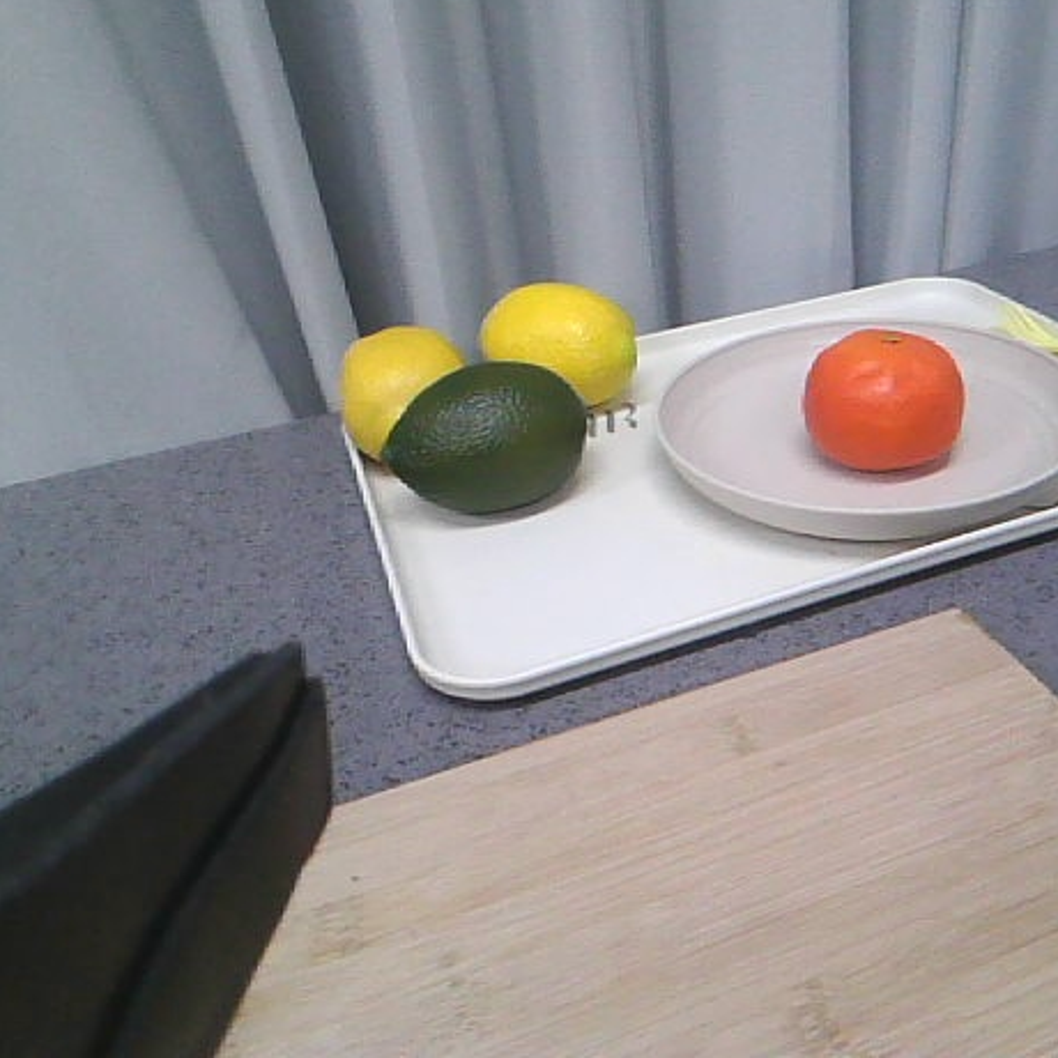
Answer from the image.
Depth estimate for the dark green lime, please. Give it in inches. Return JSON.
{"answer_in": 18.3}
Say which is nearer to the lens: the tray at (x=626, y=569) or the wooden cutting board. Return JSON.
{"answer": "wooden cutting board"}
Quick check: width of the dark green lime? Give it in inches. Return JSON.
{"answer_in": 3.2}
Taking depth into account, what's the distance between the wooden cutting board at (x=819, y=852) and the tray at (x=626, y=569)? Give it in inches. Return JSON.
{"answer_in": 6.8}
